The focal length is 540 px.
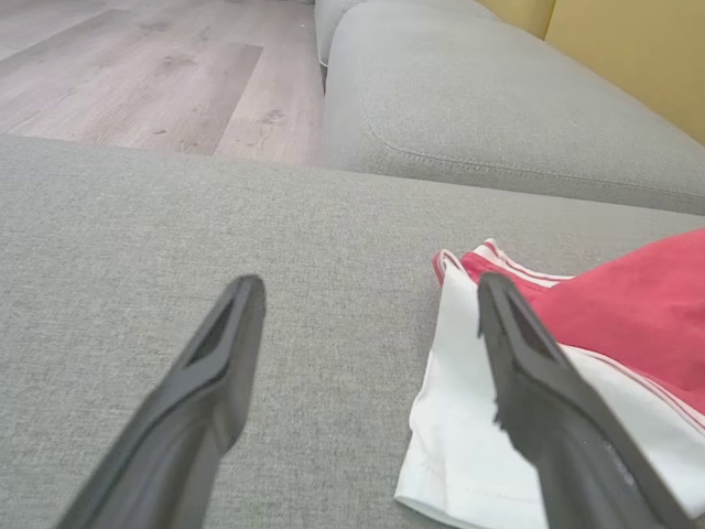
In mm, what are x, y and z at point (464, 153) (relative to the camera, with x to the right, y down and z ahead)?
(129, -127, 611)

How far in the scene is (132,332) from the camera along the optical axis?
9.34 inches

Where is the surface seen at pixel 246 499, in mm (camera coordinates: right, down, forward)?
(-36, 80, 184)

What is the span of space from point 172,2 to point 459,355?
3.015 meters

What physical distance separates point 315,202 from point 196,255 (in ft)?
0.336

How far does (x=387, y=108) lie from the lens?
0.687 meters

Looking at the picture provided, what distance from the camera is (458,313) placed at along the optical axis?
22.7 cm

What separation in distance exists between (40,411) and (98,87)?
1.579m

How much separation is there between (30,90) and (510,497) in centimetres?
165.2

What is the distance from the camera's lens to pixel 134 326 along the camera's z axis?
0.241 meters

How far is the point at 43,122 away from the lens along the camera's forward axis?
4.240 ft

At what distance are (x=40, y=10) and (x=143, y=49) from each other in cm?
63.2

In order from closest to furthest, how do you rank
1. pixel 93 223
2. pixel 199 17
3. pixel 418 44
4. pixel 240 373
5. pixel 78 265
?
pixel 240 373 < pixel 78 265 < pixel 93 223 < pixel 418 44 < pixel 199 17

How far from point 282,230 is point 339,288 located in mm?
64

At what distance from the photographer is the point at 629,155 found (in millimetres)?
657

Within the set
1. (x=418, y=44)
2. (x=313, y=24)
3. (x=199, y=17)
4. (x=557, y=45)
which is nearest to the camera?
(x=418, y=44)

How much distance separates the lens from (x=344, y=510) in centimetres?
18.6

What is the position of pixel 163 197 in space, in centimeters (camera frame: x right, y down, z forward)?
(-11.9, -4.2, 34.3)

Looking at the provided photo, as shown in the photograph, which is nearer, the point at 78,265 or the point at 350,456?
the point at 350,456

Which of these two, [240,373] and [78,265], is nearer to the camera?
[240,373]

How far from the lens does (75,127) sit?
4.267 ft

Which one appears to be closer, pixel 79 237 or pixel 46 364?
pixel 46 364

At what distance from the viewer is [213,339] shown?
92 mm
